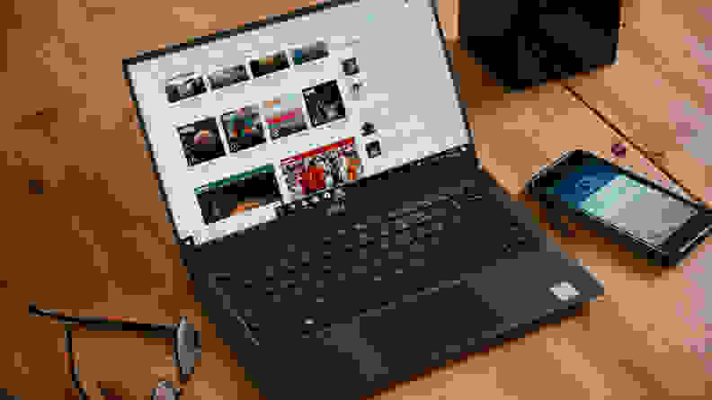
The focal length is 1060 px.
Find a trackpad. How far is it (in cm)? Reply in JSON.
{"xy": [414, 332], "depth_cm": 83.9}
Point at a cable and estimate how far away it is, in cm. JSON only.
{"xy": [633, 143], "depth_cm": 100.5}
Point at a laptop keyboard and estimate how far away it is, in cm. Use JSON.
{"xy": [377, 262], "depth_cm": 88.1}
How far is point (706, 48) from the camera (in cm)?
110.9
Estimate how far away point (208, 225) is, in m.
0.883
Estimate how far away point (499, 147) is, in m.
1.007
